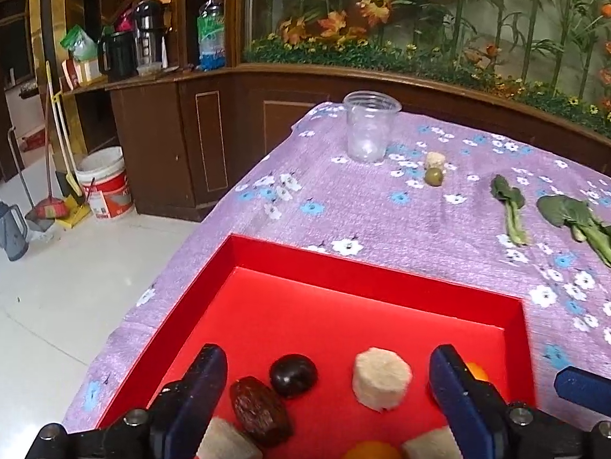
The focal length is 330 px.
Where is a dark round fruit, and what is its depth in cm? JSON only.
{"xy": [292, 373], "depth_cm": 18.1}
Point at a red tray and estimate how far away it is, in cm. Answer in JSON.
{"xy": [372, 275], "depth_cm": 23.9}
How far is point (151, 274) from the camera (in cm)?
127.2
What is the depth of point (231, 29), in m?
1.068
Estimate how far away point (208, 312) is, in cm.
23.2
